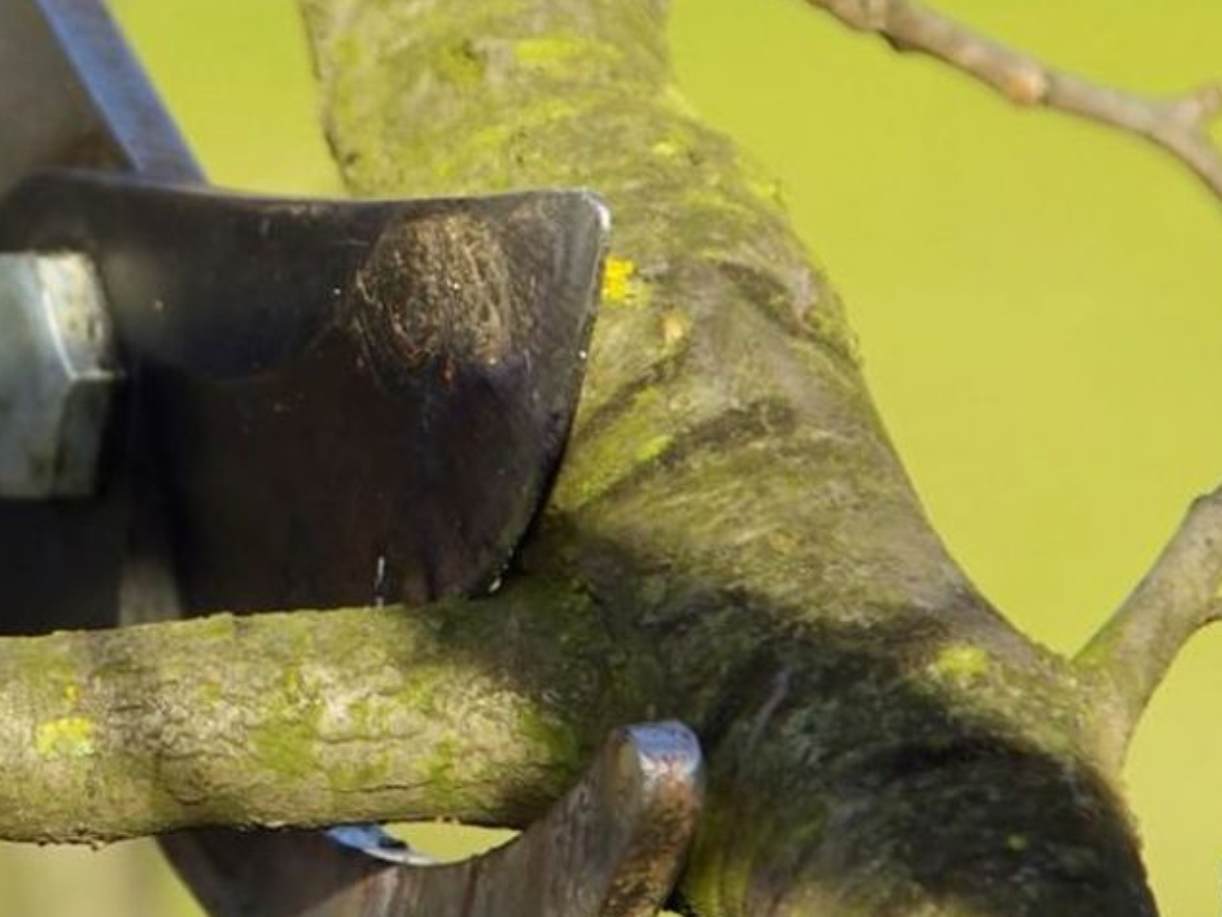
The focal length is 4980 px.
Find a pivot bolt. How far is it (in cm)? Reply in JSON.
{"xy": [39, 373], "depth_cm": 38.6}
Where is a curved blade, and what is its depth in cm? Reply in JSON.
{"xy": [459, 908], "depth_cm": 32.5}
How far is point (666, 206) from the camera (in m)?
0.362
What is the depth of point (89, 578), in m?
0.390
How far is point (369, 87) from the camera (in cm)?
39.4
